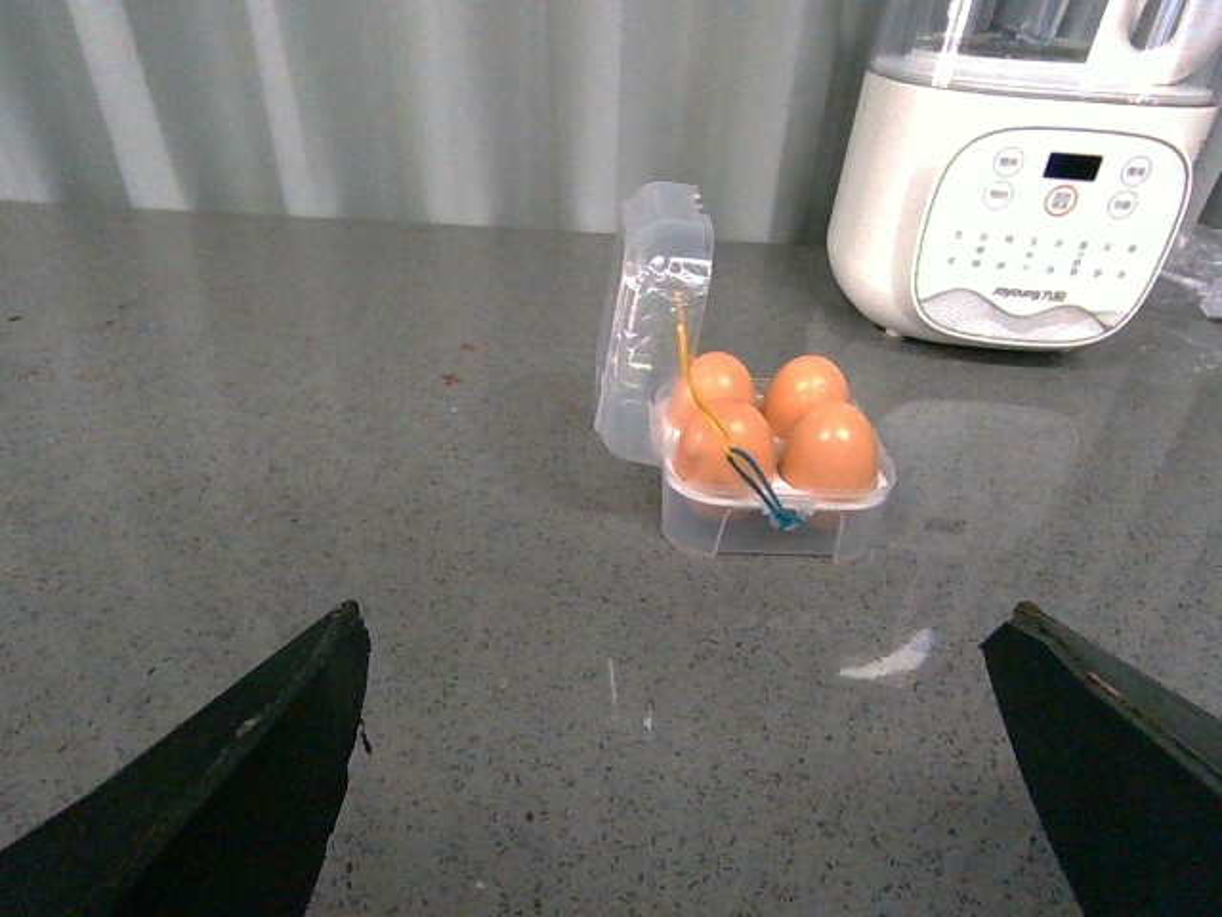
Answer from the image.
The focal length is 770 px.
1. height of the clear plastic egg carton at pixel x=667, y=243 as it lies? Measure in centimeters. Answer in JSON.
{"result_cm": 14.0}
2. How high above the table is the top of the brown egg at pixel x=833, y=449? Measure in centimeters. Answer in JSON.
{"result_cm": 6.0}
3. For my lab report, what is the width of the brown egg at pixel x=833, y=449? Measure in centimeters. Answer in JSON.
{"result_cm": 3.9}
